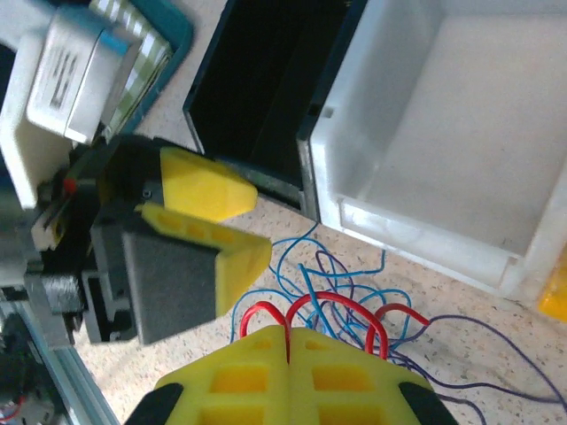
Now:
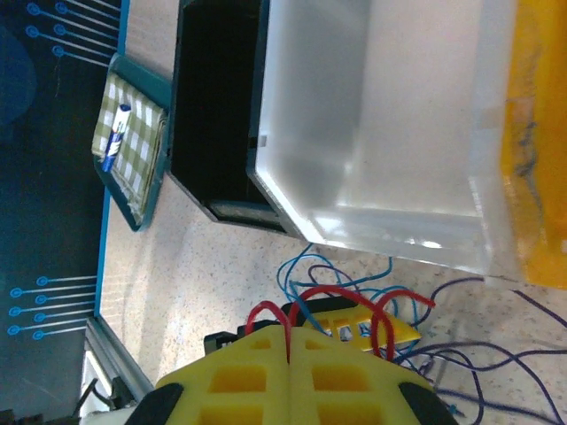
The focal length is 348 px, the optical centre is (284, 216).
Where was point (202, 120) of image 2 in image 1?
[237, 70]
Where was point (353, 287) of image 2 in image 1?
[348, 280]
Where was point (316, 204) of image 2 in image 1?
[347, 190]
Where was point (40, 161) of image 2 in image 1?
out of view
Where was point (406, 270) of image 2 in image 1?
[404, 276]
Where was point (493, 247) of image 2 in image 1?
[528, 273]
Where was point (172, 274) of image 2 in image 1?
hidden
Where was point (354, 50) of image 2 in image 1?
[417, 60]
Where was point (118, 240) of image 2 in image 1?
hidden
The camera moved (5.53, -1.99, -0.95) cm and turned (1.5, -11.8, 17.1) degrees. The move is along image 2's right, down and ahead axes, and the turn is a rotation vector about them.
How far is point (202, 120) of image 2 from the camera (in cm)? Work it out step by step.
Match in image 1: (237, 70)
Lens distortion: small
With the camera's turn undone = (237, 70) rotated by (-1.5, 11.8, -17.1) degrees = (270, 92)
Shift in x = 270 - 202 = 68 px
Pixels from centre = 270 - 284 = -14 px
Depth = (focal length · move right - pixels from centre · move ahead) / shift = (348 · 5.53 - (-14) · (-0.95)) / 68 = (1924.44 - 13.3) / 68 = 1911.14 / 68 = 28.1 cm
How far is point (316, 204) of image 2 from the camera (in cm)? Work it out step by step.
Match in image 1: (347, 190)
Lens distortion: small
With the camera's turn undone = (347, 190) rotated by (-1.5, 11.8, -17.1) degrees = (414, 168)
Shift in x = 414 - 316 = 98 px
Pixels from centre = 414 - 284 = 130 px
Depth = (focal length · move right - pixels from centre · move ahead) / shift = (348 · 5.53 - 130 · (-0.95)) / 98 = (1924.44 - (-123.5)) / 98 = 2047.94 / 98 = 20.9 cm
